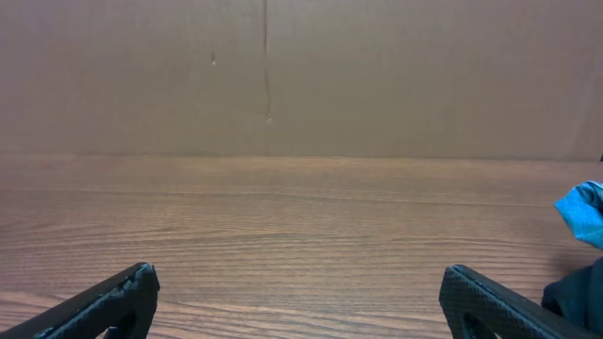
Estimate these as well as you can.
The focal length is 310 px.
How much must you move, and which ways, to put your fingers on the dark garment at column 572, row 298? I need it in mm.

right: 215mm, down: 121mm and forward: 104mm

